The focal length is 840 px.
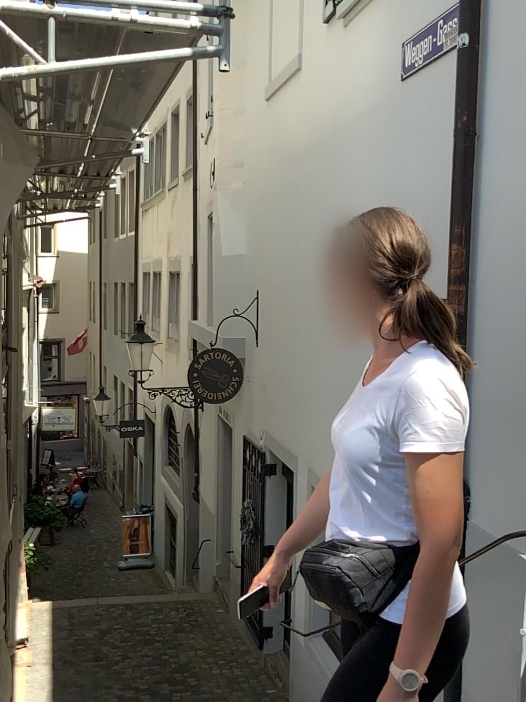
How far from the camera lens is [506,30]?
3552 millimetres

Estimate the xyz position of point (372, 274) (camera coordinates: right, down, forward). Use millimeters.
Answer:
(204, -143, 1554)

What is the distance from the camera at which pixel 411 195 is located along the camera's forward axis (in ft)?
14.4

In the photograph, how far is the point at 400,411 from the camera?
1.47 metres

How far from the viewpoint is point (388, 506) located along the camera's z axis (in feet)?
4.96

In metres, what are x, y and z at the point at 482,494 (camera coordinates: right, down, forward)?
(1.01, 0.66, 3.79)

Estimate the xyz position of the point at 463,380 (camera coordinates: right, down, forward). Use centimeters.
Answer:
(35, 5, 144)

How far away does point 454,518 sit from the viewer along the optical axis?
4.66 feet

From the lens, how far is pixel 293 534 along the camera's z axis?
6.36 ft

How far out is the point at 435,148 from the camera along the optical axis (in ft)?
14.0

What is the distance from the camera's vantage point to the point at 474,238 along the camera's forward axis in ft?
12.4

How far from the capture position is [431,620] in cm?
146
